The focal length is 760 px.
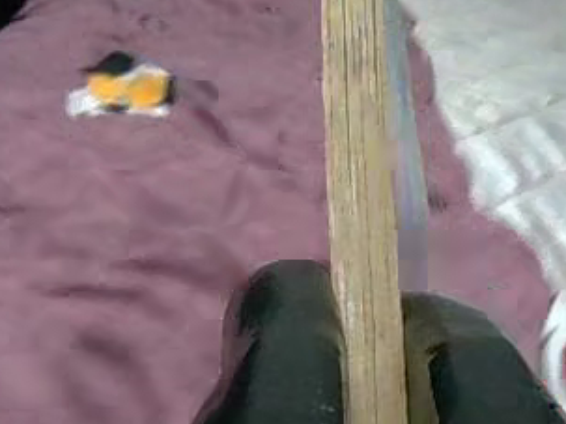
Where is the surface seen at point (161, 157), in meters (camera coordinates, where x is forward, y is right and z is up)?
(0.485, -0.076, 0.033)

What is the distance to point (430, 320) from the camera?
3.07 inches

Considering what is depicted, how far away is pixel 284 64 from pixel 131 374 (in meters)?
0.457

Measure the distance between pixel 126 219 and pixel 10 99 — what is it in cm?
22.6

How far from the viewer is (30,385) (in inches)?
9.51

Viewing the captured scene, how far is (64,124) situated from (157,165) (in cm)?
10.4

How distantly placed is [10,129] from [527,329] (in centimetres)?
36.9

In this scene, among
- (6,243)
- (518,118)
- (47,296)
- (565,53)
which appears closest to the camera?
(47,296)

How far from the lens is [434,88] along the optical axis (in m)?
0.694

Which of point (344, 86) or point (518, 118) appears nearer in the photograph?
point (344, 86)

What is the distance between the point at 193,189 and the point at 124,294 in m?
0.121

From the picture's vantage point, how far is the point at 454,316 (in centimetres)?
7.8

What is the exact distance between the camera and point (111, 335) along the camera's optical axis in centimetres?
29.5

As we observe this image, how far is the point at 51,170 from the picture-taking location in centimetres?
46.4

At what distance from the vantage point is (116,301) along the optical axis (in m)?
0.329

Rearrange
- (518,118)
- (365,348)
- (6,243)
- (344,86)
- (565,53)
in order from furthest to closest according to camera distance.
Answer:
(565,53) > (518,118) > (6,243) > (344,86) > (365,348)

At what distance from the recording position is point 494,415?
0.063 metres

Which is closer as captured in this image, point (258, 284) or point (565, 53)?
point (258, 284)

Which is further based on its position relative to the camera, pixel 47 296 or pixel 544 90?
pixel 544 90

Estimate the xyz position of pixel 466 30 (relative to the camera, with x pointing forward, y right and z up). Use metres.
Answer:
(0.934, 0.224, 0.221)

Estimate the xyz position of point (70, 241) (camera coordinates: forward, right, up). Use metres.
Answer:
(0.384, -0.107, -0.015)

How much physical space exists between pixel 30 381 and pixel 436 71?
23.93 inches

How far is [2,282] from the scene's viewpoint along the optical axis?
349mm
